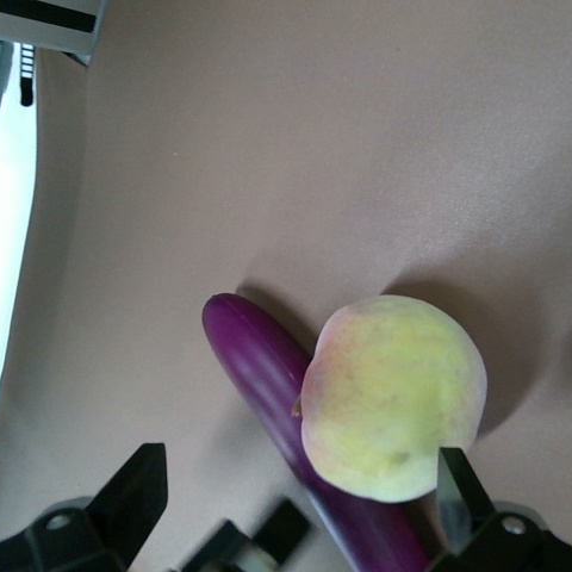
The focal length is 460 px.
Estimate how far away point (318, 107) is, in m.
0.216
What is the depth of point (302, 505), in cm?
28.1
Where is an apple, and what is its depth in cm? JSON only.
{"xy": [396, 380], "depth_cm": 15.7}
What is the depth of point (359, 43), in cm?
19.8
